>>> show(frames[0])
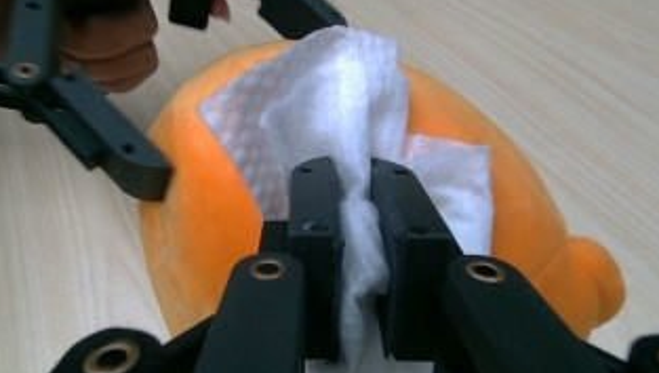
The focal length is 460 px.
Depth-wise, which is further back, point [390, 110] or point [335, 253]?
Point [390, 110].
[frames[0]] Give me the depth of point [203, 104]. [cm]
Around 11.7 centimetres.
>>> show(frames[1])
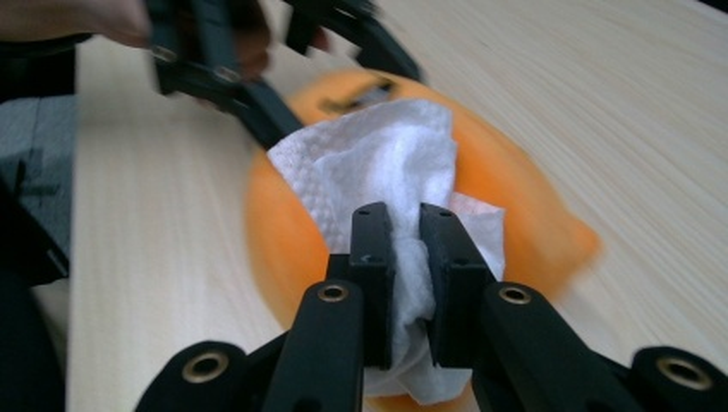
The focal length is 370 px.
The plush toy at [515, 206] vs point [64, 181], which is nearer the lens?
The plush toy at [515, 206].
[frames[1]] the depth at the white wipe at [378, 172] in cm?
Around 12.0 centimetres.
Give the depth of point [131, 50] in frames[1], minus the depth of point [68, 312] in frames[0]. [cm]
13.3 centimetres.
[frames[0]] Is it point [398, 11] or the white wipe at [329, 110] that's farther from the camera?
Point [398, 11].
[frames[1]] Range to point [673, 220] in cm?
Around 21.9 centimetres.
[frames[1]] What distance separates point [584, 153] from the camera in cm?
Around 25.4 centimetres.
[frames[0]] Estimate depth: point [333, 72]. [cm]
Around 12.0 centimetres.
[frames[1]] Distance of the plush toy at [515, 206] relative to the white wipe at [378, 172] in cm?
Around 4.5 centimetres.
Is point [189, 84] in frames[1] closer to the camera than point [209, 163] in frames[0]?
No.
